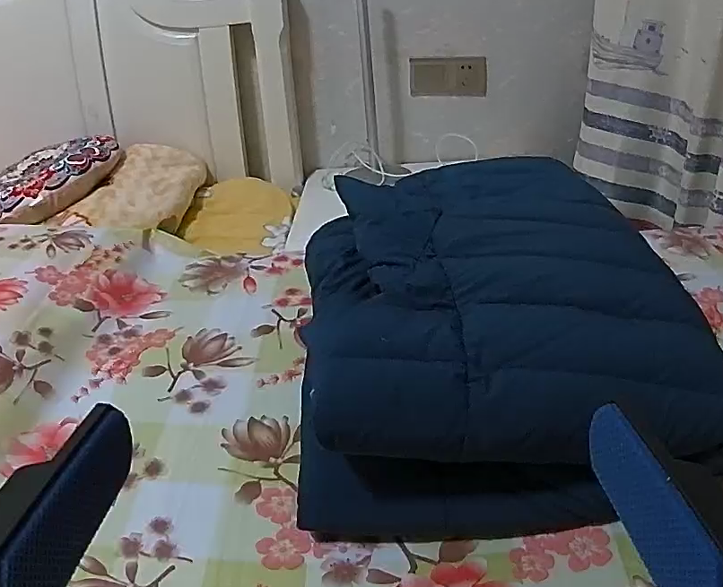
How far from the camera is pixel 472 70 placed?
44.94 inches

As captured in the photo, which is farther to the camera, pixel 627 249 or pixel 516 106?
pixel 516 106

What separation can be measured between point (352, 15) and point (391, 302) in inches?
38.07

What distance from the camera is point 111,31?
3.435ft

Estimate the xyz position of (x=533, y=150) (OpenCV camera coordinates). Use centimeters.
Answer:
(40.8, -33.5, 123.5)

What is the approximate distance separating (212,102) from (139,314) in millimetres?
795

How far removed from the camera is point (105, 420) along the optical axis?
3.94 inches

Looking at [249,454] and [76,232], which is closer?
[249,454]

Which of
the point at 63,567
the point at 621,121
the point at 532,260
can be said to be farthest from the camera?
the point at 621,121

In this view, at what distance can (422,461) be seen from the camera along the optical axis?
0.296 m

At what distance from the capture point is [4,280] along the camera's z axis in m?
0.452

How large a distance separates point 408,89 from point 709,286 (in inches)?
33.97

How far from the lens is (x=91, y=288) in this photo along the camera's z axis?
490 millimetres

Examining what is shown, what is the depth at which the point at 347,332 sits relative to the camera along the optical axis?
0.975ft

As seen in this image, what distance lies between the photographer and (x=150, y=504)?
319 millimetres

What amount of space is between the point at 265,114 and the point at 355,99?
202mm

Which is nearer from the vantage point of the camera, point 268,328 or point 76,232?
point 268,328

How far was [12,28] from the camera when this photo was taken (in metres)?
1.018

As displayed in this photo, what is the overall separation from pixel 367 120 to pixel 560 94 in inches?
17.91

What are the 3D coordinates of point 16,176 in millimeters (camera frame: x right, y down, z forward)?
(-701, -224, 948)

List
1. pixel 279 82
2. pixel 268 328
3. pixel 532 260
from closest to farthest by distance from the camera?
pixel 532 260
pixel 268 328
pixel 279 82

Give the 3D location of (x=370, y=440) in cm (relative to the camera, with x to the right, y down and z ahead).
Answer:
(0.4, 7.0, 25.6)

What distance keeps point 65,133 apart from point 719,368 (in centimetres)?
136.6
